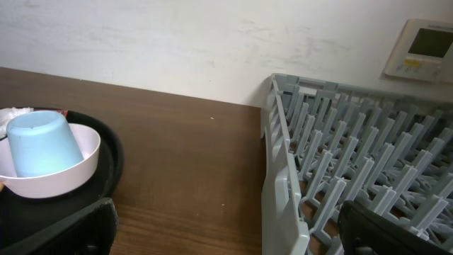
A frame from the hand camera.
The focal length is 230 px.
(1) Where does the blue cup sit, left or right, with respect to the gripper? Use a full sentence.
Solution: Horizontally, the blue cup is offset from the gripper to the left.
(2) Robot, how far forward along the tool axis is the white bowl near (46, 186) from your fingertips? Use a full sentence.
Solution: The approach depth from the fingertips to the white bowl is about 137 millimetres.
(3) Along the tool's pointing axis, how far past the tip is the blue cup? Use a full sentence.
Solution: Ignoring sideways offset, the blue cup is ahead of the fingertips along the gripper's pointing direction by 151 millimetres.
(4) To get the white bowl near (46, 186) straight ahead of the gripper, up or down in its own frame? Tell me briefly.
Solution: Move the gripper down.
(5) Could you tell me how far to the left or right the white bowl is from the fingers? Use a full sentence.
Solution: For the fingers to line up with the white bowl, the hand should shift 207 millimetres left.
